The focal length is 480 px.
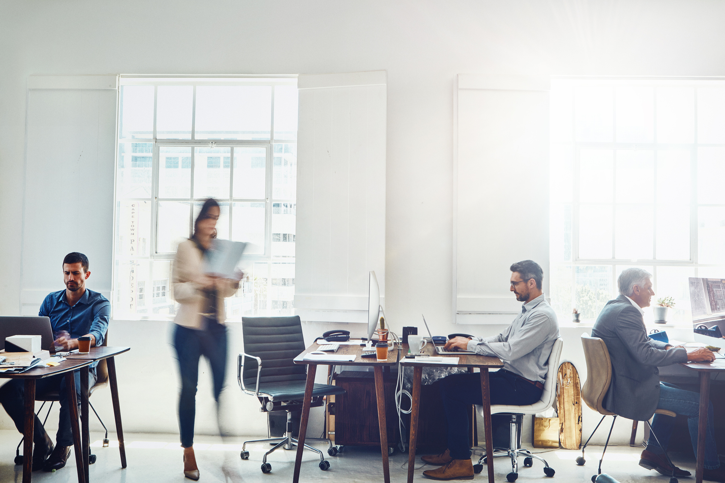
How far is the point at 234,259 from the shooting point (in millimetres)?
3209

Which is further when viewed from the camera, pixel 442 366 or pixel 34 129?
pixel 34 129

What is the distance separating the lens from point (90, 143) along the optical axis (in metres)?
4.48

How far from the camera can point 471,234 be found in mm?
4246

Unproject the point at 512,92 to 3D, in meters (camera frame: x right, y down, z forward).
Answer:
(1.35, -1.34, 4.29)

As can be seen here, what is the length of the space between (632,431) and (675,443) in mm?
316

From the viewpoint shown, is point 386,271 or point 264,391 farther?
point 386,271

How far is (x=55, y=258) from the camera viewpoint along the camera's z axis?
4398 millimetres

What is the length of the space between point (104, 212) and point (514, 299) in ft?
12.5

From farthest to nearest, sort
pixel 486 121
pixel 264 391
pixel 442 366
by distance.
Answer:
1. pixel 486 121
2. pixel 264 391
3. pixel 442 366

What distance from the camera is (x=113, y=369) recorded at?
11.3ft

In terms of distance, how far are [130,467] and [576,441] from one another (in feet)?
11.5

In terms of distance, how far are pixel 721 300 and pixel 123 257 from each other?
516cm

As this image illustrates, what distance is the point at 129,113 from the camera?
463cm

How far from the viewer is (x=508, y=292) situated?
421cm

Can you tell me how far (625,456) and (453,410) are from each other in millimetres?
1681

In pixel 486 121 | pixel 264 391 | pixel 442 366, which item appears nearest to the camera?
pixel 442 366

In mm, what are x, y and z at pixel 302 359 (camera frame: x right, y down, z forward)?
(-382, 752, 3027)

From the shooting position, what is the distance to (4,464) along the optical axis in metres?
3.49

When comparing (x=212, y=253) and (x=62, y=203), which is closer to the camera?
(x=212, y=253)

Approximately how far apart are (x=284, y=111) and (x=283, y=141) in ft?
0.99

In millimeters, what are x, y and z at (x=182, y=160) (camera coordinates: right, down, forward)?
(-1742, -787, 4602)

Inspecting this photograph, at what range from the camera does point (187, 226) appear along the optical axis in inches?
180
